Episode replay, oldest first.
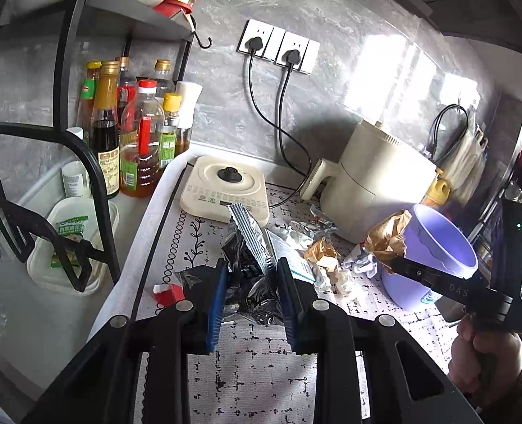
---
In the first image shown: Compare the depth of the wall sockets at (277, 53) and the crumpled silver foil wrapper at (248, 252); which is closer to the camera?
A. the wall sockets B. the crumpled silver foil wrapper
B
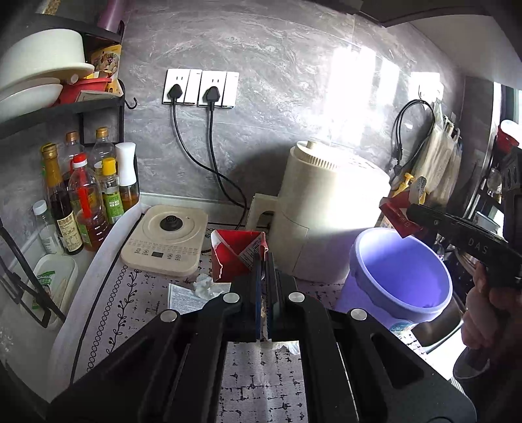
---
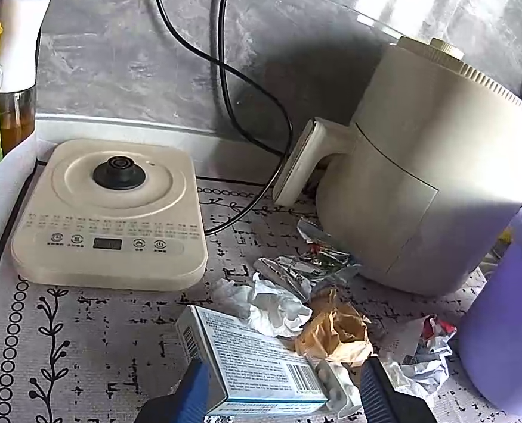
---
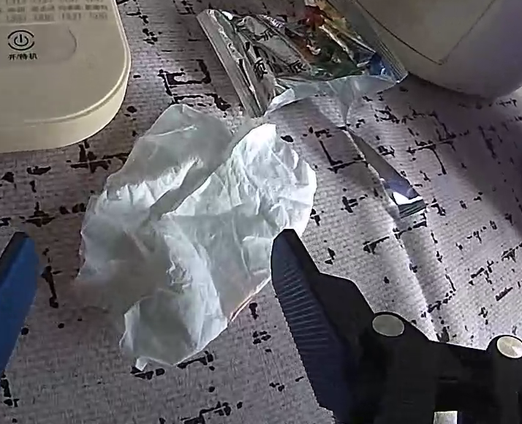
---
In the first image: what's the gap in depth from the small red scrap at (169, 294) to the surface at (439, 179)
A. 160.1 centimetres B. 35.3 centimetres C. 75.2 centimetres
B
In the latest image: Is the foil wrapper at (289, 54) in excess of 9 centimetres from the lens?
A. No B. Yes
B
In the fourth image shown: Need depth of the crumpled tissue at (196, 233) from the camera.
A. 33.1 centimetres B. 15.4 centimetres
B
